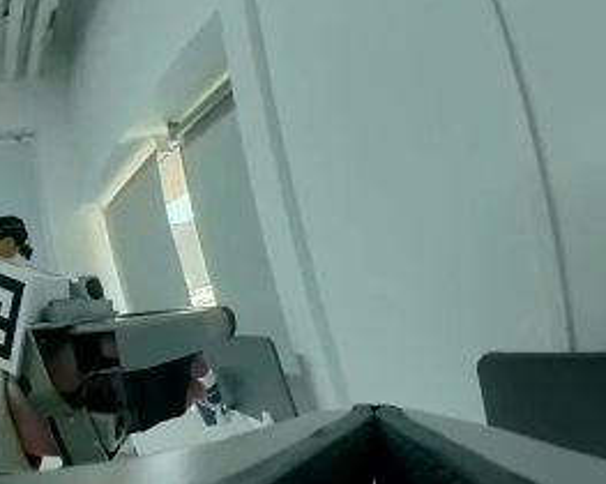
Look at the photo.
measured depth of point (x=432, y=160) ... 49 cm
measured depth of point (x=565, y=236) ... 37 cm
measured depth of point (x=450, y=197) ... 48 cm
